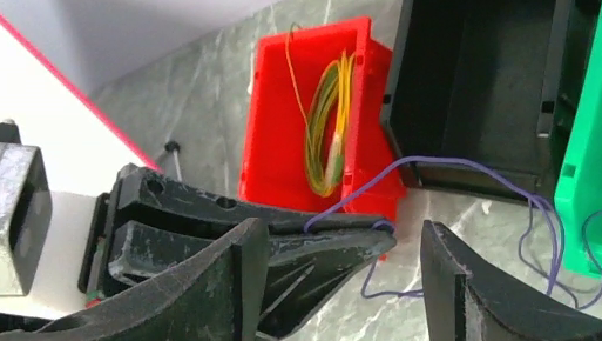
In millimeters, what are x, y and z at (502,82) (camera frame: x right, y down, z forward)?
(153, -66, 370)

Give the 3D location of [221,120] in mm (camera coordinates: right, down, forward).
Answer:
(-90, -58, 603)

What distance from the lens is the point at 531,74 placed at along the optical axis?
35.6cm

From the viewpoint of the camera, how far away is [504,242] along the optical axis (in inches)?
13.98

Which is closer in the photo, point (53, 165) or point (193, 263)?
point (193, 263)

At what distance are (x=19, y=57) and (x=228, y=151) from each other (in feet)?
0.714

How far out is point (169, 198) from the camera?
22.9cm

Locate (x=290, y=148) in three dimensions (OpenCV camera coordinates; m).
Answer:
(-0.008, -0.020, 0.470)

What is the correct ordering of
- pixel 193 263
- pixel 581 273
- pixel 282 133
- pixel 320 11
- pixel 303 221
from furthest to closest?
pixel 320 11, pixel 282 133, pixel 581 273, pixel 303 221, pixel 193 263

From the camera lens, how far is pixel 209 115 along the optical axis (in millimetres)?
620

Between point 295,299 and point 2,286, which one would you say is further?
point 295,299

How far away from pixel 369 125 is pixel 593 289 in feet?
0.619

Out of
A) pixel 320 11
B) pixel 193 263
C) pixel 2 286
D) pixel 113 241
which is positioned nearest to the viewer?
pixel 193 263

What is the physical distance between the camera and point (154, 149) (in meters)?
0.689

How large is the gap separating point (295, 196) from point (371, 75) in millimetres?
147

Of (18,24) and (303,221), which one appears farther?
(18,24)

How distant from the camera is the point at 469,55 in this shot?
0.392 meters

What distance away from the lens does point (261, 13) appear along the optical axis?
585 millimetres

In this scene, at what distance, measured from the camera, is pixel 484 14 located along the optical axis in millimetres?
388

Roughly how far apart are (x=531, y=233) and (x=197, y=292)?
30.8 cm

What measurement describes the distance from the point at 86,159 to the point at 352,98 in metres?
0.318

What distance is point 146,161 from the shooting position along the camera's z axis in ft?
1.708
